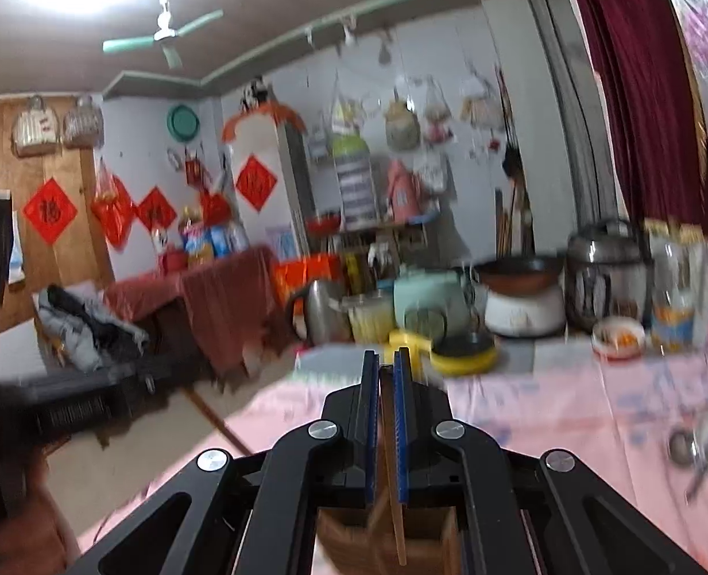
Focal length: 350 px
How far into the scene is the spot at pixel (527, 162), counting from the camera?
Its depth is about 75.5 in.
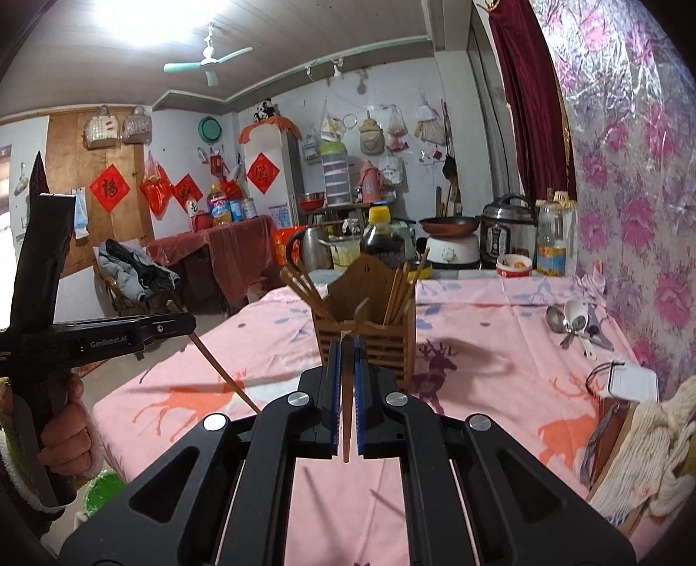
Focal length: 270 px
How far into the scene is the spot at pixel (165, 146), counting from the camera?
Its depth is about 81.9 in.
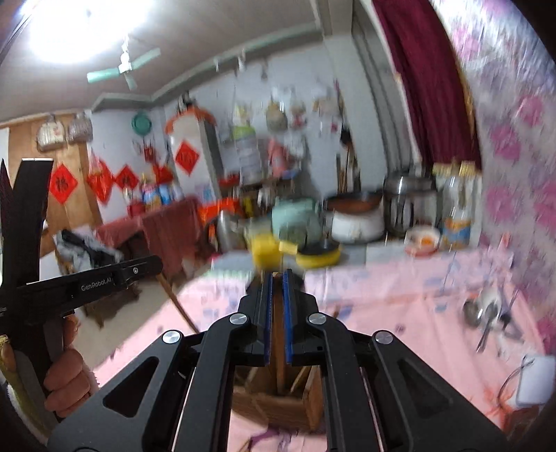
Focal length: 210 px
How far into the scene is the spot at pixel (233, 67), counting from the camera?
Its depth is about 82.1 in.
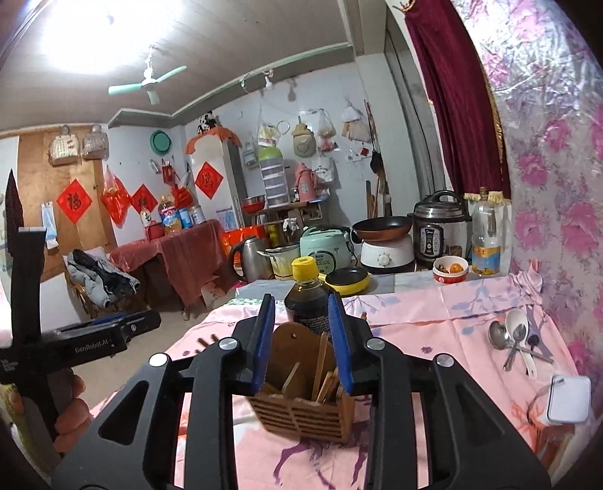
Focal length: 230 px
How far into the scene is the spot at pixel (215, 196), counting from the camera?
Its depth is about 98.9 in.
